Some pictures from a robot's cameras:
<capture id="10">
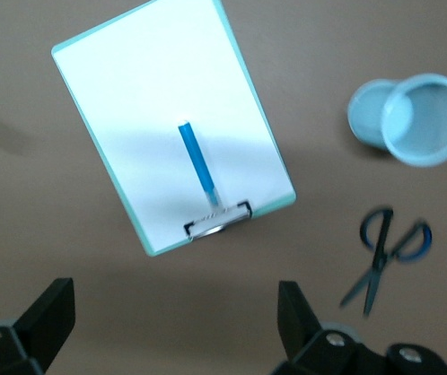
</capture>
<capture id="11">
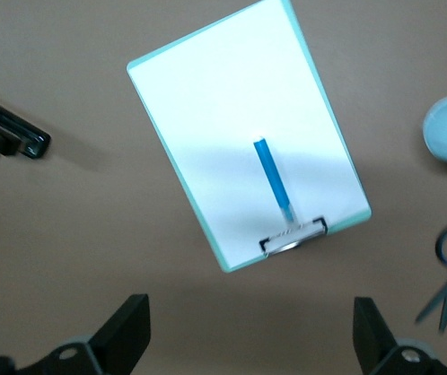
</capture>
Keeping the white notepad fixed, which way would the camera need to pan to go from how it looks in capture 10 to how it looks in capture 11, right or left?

Left.

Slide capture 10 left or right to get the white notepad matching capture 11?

Right.

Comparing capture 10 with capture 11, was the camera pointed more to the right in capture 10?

Yes.

